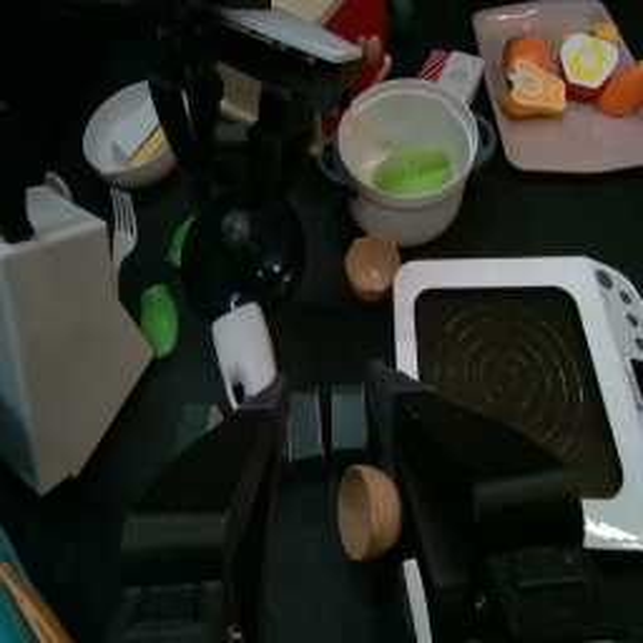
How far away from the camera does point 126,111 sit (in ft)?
1.502

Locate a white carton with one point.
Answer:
(66, 327)

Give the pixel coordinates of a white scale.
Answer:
[516, 378]

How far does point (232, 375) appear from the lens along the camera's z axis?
29.2cm
